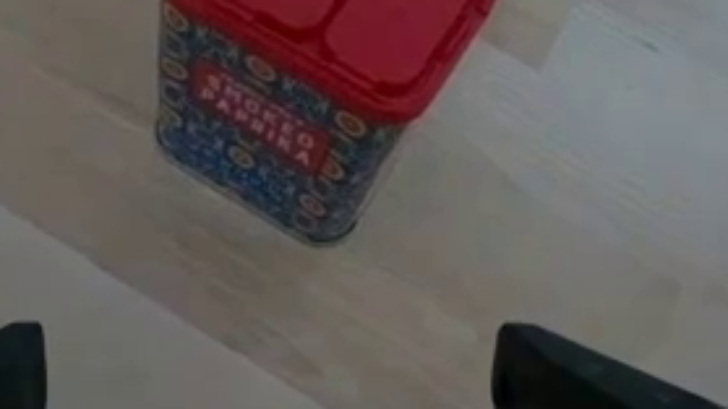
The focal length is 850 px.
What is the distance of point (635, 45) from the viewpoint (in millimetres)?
302

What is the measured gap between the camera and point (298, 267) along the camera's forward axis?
9.57 inches

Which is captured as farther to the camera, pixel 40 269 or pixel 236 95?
pixel 40 269

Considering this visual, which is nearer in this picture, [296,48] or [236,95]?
[296,48]

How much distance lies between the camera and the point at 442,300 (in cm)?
25.0

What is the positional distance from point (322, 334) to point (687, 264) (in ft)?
0.368

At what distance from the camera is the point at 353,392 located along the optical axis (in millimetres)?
233

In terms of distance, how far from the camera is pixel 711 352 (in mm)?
263

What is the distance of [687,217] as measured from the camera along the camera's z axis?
280 mm

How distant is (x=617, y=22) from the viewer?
0.999 ft

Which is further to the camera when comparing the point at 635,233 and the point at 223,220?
the point at 635,233

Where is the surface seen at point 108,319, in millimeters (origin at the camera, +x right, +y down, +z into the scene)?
(-70, 31, 224)

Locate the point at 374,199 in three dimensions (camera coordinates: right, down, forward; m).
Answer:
(0.002, -0.002, 0.257)

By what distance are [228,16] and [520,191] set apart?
123mm

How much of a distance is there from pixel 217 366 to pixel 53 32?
0.116m

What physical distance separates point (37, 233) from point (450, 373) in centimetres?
12.1

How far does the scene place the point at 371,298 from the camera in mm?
245
